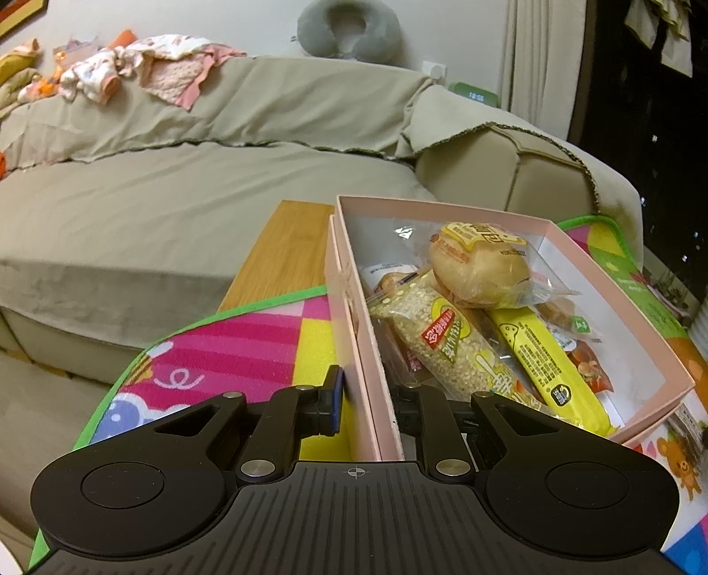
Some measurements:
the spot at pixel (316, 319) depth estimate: 21 cm
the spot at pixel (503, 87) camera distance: 78 cm
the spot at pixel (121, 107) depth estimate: 73 cm
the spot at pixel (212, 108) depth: 79 cm
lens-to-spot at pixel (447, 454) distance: 6 cm
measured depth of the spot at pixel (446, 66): 93 cm
